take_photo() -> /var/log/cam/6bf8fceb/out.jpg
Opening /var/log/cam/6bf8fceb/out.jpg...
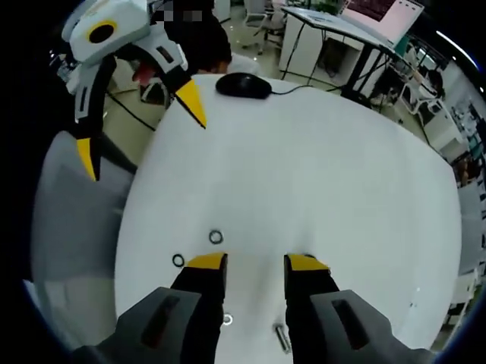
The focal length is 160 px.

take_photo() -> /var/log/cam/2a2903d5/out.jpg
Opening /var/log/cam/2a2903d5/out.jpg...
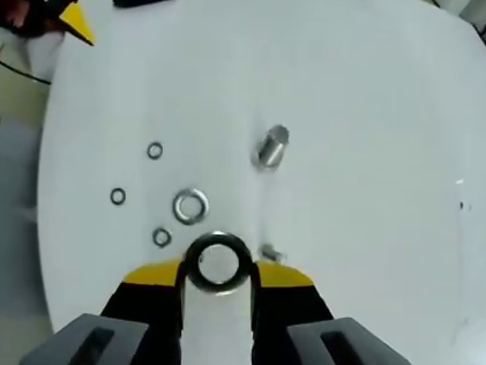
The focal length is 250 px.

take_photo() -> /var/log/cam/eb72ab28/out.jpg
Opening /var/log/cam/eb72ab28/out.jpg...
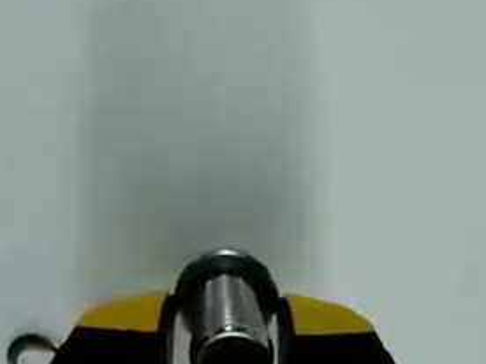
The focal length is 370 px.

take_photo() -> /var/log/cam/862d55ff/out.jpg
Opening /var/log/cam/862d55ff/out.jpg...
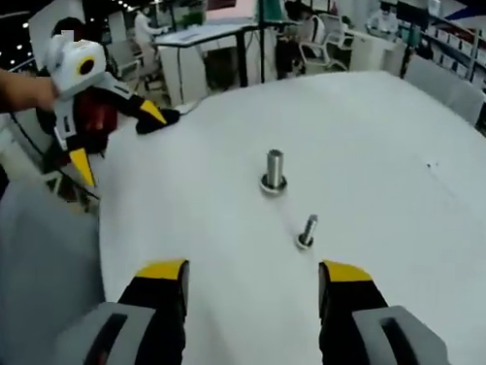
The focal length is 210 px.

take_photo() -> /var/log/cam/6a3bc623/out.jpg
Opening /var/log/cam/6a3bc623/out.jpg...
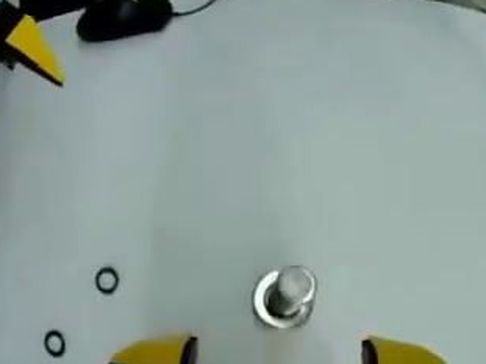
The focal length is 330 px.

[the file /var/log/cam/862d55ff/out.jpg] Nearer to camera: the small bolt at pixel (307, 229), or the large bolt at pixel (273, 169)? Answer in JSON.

{"result": "small bolt"}

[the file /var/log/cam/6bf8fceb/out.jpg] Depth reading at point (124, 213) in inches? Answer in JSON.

{"result_in": 7.7}

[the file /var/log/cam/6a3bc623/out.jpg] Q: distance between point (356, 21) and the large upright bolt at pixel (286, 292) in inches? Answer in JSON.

{"result_in": 12.5}

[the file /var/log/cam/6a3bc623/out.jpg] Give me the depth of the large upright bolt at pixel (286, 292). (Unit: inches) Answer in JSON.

{"result_in": 5.3}

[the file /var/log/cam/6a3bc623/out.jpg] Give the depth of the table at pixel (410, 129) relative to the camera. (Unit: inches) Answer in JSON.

{"result_in": 10.1}

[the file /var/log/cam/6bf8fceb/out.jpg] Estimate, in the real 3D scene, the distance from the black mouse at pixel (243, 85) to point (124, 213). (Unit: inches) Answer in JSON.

{"result_in": 11.8}

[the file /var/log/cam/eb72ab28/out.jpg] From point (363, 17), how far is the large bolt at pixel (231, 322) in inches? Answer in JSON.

{"result_in": 5.2}

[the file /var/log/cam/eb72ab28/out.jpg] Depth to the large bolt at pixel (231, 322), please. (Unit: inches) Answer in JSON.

{"result_in": 3.3}

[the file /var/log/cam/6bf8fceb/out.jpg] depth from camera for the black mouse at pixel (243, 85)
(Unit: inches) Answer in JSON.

{"result_in": 10.1}

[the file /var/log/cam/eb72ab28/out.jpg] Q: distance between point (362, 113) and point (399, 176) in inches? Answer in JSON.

{"result_in": 1.2}

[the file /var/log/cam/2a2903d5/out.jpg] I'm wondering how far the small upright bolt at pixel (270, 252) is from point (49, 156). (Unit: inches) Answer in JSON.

{"result_in": 10.7}

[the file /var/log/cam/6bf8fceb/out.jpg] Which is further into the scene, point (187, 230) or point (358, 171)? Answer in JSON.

{"result": "point (358, 171)"}

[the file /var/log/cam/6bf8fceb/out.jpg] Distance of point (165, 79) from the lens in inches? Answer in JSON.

{"result_in": 4.2}

